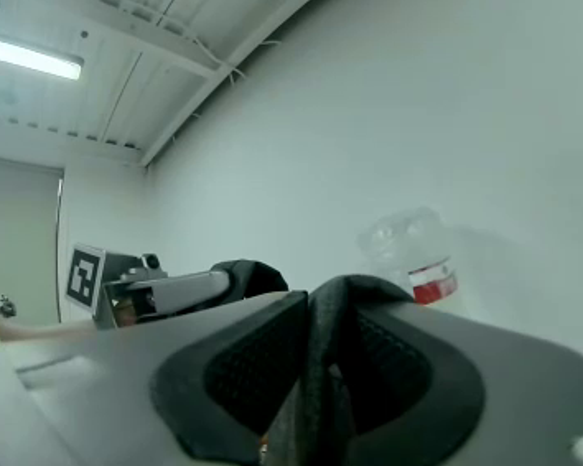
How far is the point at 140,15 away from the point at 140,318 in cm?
191.2

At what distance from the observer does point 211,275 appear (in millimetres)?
240

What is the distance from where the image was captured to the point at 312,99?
1183 millimetres

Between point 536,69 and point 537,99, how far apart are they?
0.117 m

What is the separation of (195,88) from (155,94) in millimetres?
466

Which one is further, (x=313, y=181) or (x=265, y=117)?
(x=265, y=117)

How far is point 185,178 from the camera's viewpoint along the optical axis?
87.02 inches

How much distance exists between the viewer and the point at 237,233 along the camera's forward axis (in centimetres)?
164.1

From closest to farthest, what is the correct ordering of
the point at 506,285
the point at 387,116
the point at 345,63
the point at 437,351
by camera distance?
the point at 437,351, the point at 506,285, the point at 387,116, the point at 345,63

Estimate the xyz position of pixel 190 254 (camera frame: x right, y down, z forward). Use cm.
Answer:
(-85.8, 20.2, 211.9)

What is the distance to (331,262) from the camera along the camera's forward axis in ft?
3.780

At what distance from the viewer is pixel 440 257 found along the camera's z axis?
0.638 metres

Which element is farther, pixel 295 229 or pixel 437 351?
pixel 295 229

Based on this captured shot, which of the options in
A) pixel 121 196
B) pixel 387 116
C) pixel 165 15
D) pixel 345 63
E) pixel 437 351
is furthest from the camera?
pixel 121 196

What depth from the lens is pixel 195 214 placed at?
6.754 ft

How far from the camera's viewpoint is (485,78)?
0.615 meters

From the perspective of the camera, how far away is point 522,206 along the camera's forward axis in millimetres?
608

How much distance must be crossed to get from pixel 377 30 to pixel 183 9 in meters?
1.280

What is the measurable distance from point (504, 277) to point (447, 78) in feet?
2.513

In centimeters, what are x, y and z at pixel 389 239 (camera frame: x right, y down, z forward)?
(28.2, 2.7, 69.6)

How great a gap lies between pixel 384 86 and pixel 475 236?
72.2 centimetres

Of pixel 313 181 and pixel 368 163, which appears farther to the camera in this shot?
pixel 313 181

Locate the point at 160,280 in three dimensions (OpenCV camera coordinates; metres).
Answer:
(-0.128, 0.051, 0.240)
